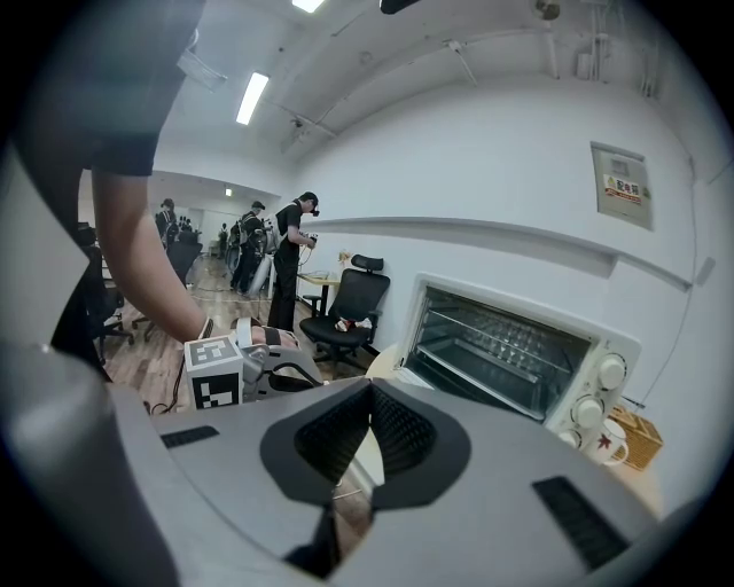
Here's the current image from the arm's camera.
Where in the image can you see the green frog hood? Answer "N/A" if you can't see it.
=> N/A
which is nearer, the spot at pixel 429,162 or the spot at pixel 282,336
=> the spot at pixel 282,336
